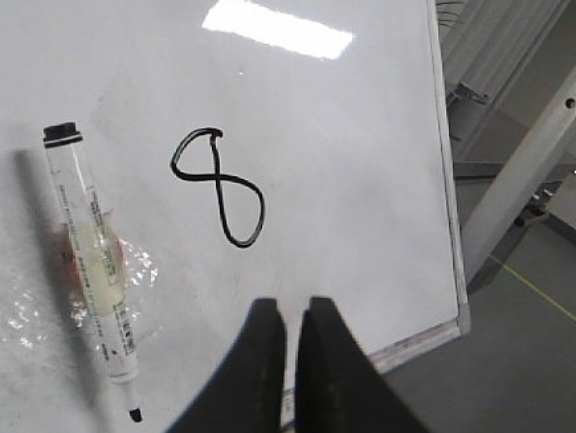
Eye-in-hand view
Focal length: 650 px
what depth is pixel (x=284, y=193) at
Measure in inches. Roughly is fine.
17 in
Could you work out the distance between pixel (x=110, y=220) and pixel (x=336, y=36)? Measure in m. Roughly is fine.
0.27 m
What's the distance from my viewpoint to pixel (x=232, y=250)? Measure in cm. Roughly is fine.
40 cm
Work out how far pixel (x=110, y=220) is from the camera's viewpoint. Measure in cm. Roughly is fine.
32 cm
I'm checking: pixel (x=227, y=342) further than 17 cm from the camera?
Yes
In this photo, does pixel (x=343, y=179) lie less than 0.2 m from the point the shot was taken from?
No
